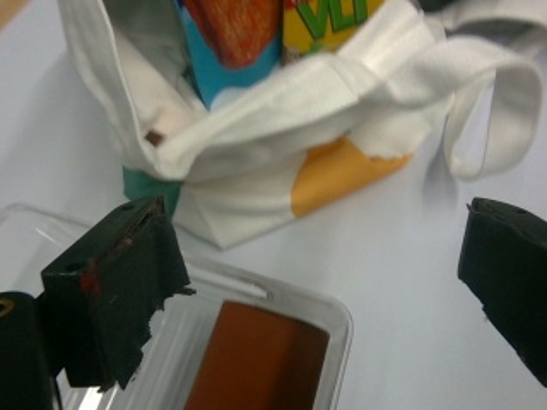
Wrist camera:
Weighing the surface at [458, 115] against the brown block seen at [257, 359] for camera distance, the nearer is the brown block seen at [257, 359].
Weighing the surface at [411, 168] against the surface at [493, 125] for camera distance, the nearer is the surface at [493, 125].
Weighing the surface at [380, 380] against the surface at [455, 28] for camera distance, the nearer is the surface at [380, 380].
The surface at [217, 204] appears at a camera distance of 22.0 cm.
